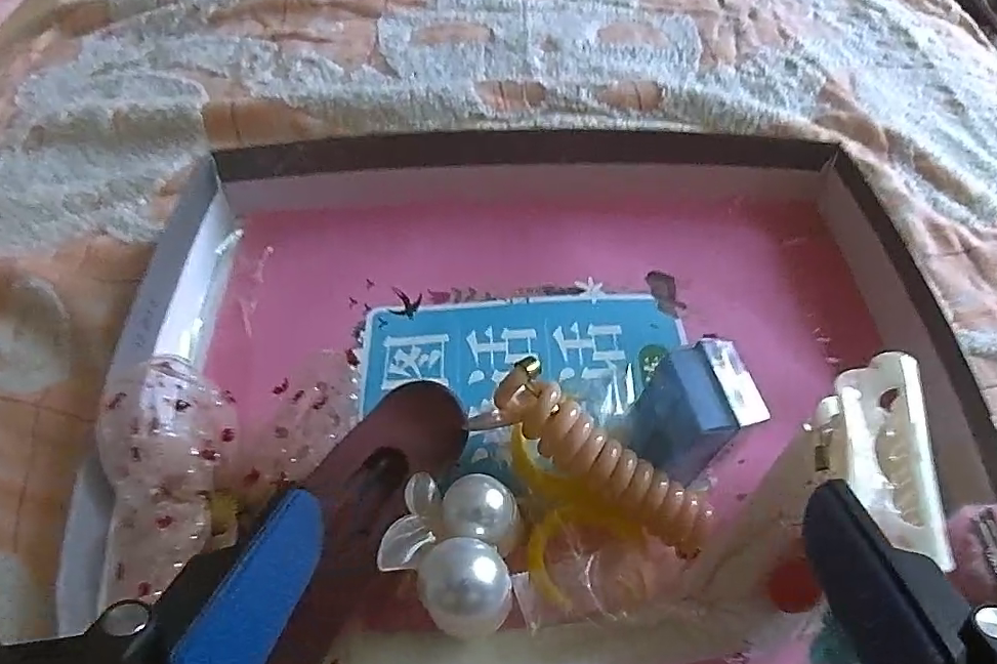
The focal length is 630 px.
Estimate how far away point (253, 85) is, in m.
0.341
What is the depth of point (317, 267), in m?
0.255
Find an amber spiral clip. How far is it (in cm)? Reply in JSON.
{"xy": [550, 420], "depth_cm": 17.7}
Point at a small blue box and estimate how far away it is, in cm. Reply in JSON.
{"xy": [699, 397], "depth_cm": 17.8}
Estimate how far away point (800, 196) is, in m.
0.295
